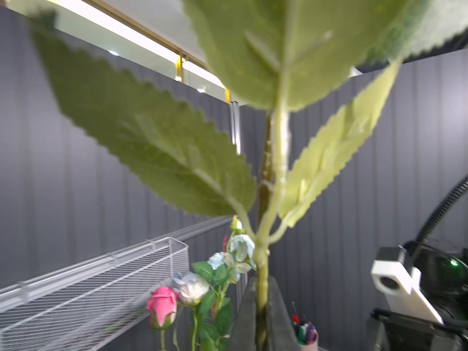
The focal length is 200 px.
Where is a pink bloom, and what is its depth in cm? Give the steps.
Location: (161, 304)
Opposite edges: (146, 305), (176, 309)
Size in the image = sqrt((176 - 146)**2 + (309 - 305)**2) = 30 px
Physical size ~ 4.9 cm
Distance from the camera = focal length * physical size / size in the image = 200 * 4.9 / 30 = 32.7 cm
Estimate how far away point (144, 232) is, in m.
0.551
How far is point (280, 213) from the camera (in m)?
0.084
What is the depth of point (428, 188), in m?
0.598
